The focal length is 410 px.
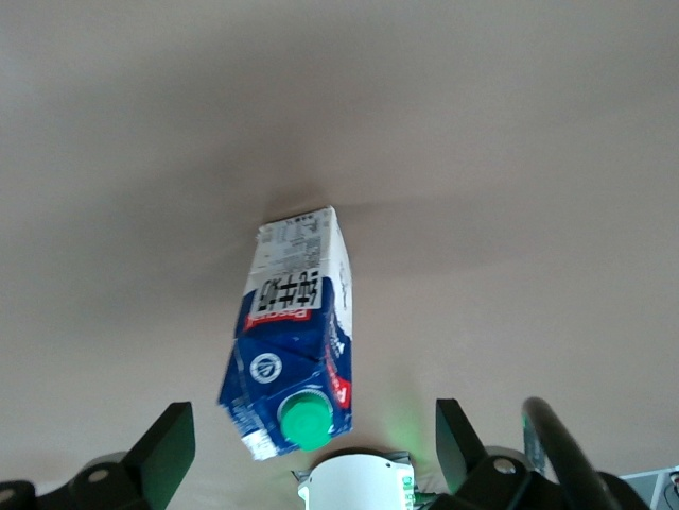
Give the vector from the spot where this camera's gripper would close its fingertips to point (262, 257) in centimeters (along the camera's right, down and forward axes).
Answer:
(-5.7, -5.9, 18.9)

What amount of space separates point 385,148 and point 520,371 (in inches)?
14.05

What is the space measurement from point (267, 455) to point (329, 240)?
166 millimetres

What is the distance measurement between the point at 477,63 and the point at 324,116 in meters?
0.13

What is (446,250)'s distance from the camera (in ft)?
1.38

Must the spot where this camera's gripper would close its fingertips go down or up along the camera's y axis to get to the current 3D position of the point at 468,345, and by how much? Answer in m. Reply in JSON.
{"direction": "down", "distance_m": 0.049}

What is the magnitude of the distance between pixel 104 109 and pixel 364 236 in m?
0.25

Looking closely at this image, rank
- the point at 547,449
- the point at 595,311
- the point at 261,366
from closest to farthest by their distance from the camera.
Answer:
the point at 547,449
the point at 261,366
the point at 595,311

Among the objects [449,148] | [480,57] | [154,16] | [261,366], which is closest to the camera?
[261,366]

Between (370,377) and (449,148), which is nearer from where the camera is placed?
(449,148)

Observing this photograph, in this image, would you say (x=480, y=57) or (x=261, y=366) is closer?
(x=261, y=366)

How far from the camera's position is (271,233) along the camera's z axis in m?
0.38

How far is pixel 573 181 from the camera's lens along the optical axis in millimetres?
383

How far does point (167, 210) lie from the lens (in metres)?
0.39

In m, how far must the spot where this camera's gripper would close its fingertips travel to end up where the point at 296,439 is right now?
0.10

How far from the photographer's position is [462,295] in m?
0.46

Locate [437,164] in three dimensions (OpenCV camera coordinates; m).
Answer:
(0.086, -0.083, 0.369)

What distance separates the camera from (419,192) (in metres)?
0.39

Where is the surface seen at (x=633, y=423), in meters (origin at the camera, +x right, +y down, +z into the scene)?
(0.438, 0.250, 0.610)

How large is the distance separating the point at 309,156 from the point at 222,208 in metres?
0.10

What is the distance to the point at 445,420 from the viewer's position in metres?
0.14

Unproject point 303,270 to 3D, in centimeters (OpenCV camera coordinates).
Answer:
(-2.9, 1.0, 31.3)

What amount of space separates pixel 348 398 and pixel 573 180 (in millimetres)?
289

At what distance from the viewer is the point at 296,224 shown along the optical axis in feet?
1.24

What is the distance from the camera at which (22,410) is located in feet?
1.77

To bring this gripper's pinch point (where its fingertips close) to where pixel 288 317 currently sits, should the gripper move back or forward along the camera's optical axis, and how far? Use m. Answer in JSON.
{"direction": "forward", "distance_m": 0.106}

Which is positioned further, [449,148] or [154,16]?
[449,148]
